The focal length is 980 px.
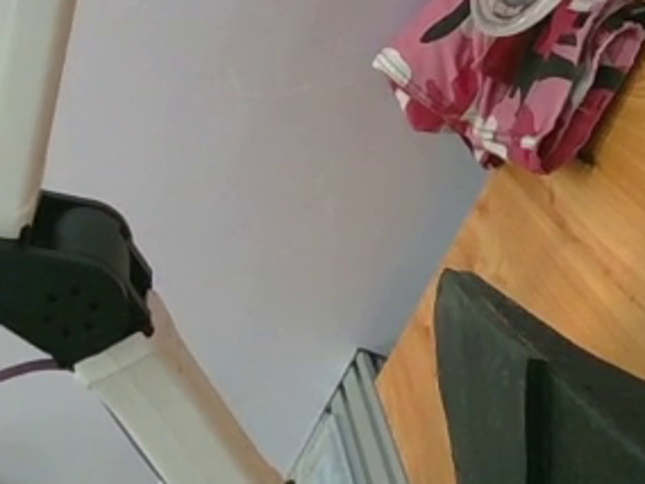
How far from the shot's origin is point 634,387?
99 millimetres

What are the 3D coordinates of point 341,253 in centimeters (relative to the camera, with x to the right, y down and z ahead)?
(1.7, 0.9, 95.9)

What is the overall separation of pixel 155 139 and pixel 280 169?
11.9 centimetres

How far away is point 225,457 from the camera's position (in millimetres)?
625

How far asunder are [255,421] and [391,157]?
0.32m

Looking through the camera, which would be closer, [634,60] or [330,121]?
[634,60]

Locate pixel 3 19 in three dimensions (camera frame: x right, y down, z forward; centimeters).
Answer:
(-16.3, -11.4, 48.1)

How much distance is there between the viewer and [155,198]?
2.967ft

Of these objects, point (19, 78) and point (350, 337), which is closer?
point (19, 78)

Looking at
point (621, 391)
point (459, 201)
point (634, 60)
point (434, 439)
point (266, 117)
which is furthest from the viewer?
point (459, 201)

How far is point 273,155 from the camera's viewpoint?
903mm

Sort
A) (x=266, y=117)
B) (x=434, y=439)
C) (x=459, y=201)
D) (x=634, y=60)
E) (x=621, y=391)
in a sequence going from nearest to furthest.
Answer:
(x=621, y=391)
(x=634, y=60)
(x=434, y=439)
(x=266, y=117)
(x=459, y=201)

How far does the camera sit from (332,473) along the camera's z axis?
96.1 centimetres

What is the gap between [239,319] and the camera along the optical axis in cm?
97.6

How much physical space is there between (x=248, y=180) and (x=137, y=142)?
0.360 ft

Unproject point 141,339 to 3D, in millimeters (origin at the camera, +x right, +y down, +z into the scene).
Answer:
(-106, 56, 572)

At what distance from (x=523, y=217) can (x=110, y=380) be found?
0.37 meters

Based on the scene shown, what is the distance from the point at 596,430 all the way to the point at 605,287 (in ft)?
1.97

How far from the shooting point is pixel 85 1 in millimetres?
813

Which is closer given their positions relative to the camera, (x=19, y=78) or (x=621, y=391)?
(x=621, y=391)

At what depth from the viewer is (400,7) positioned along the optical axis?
2.817ft

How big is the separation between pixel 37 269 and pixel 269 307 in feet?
1.51

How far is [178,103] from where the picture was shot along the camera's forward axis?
2.845 feet
